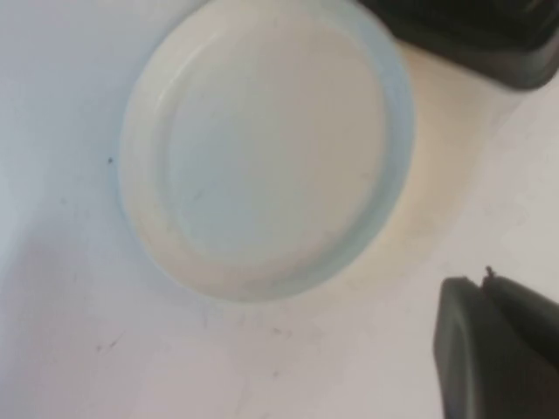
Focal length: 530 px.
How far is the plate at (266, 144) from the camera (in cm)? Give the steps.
Physical size ~ 19.3 cm
Opposite edges: (120, 151), (411, 151)
Size in the image = 411 - 120 = 291 px
Depth = focal length * physical size / size in the image = 530 * 19.3 / 291 = 35.2 cm
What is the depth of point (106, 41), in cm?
40.2
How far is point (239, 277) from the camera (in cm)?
32.7
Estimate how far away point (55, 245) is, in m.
0.391
